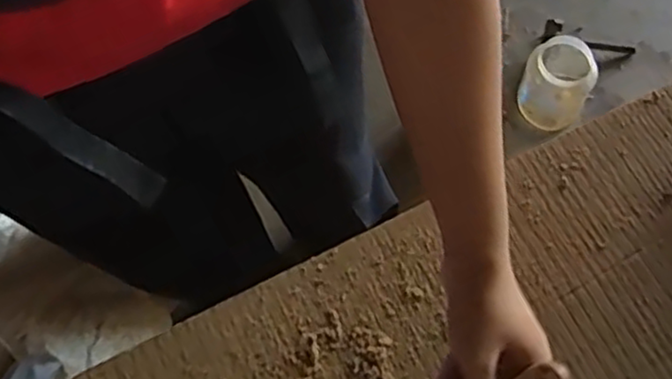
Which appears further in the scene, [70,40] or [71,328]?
[71,328]

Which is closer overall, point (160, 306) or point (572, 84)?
point (160, 306)

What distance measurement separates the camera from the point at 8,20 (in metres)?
0.387

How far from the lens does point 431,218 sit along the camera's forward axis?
0.593 m

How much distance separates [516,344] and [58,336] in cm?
54.4

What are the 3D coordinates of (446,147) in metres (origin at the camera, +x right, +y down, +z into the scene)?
(0.069, -0.026, 0.412)

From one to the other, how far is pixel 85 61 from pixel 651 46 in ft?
3.769

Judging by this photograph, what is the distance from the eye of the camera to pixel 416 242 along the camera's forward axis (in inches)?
23.13

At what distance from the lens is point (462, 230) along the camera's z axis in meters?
0.425

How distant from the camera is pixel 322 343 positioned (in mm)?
570

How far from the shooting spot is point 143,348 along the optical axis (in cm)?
58.6

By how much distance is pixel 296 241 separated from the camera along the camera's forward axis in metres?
1.082

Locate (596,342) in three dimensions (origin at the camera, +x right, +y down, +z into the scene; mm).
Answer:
(214, 125, 538)

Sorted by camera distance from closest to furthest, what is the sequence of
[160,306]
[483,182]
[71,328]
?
[483,182], [71,328], [160,306]

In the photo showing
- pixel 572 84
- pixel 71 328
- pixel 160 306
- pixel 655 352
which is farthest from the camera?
pixel 572 84

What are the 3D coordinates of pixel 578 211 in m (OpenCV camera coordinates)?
(0.216, 0.021, 0.578)

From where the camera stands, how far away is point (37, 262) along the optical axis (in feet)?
2.708

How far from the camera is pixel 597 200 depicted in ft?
1.897

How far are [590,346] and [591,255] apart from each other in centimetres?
7.6

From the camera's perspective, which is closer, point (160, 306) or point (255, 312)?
point (255, 312)

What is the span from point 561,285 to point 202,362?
299 mm

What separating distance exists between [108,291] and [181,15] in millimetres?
524

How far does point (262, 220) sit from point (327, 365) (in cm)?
43.9
